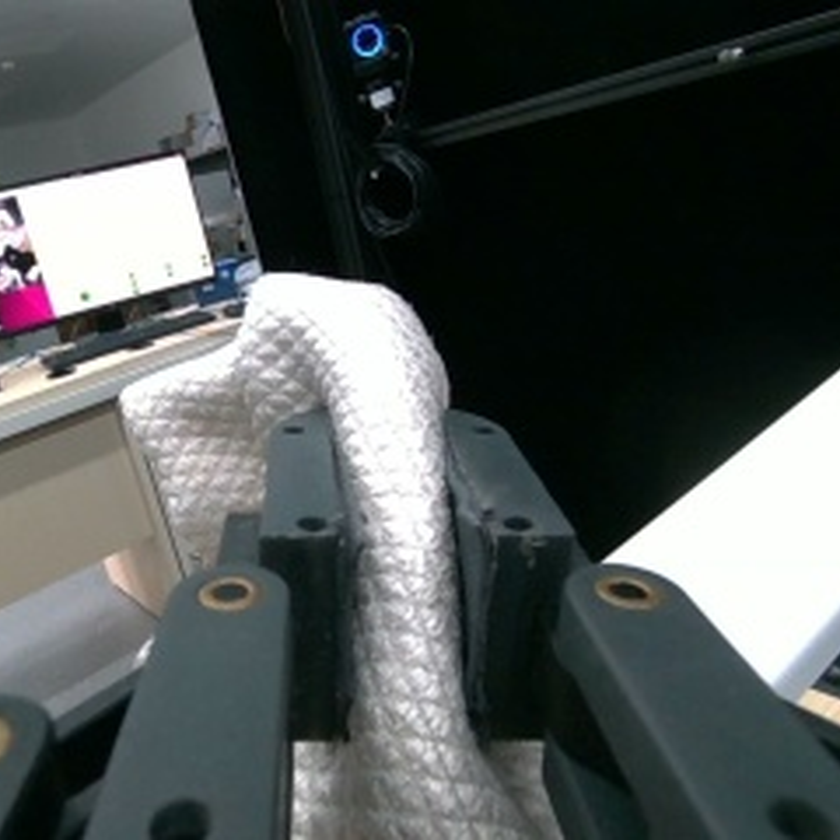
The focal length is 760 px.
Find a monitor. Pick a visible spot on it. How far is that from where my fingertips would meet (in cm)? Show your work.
Where the fingertips would meet: pixel (385, 470), depth ≈ 11.4 cm
Monitor: pixel (82, 239), depth ≈ 193.9 cm
Forward = object depth − fingertip depth = 193.9 − 11.4 = 182.5 cm
Right of the fingertips ≈ -62.0 cm
Down from the fingertips ≈ -47.0 cm
Distance = √(forward² + right² + down²) = √(182.5² + (-62.0)² + (-47.0)²) = 198.4 cm
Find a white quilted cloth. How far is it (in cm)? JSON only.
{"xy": [379, 782], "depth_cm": 8.0}
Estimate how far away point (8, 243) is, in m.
1.876
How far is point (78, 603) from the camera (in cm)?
229.4
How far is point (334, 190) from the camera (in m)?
1.501
